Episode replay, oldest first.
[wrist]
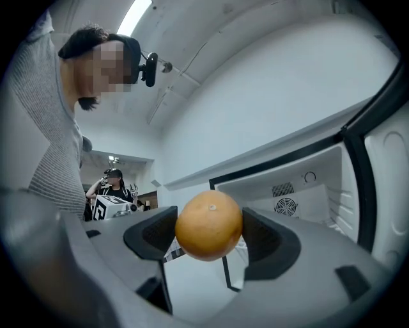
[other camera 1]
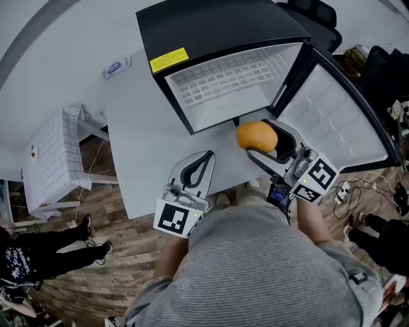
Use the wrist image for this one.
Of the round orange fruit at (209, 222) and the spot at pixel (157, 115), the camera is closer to the round orange fruit at (209, 222).
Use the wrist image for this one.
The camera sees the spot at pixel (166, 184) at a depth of 209.3 cm.
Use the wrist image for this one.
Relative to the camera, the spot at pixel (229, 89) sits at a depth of 109.8 cm.
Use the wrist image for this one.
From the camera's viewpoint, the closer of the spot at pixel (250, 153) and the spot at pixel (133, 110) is the spot at pixel (250, 153).
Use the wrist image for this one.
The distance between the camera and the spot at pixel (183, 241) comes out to 6.9 cm.
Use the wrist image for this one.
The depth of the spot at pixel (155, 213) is 6.6 cm.
